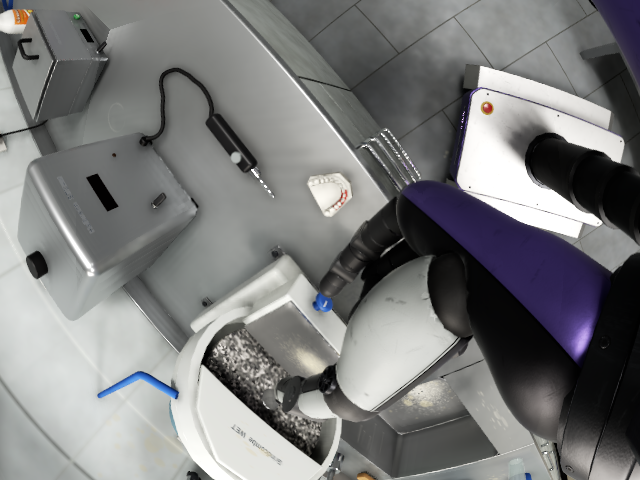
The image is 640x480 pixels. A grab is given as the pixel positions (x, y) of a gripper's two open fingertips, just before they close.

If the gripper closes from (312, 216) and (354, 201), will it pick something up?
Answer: No

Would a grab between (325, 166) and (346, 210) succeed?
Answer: Yes

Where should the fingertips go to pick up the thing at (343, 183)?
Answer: [[310, 168], [351, 207]]

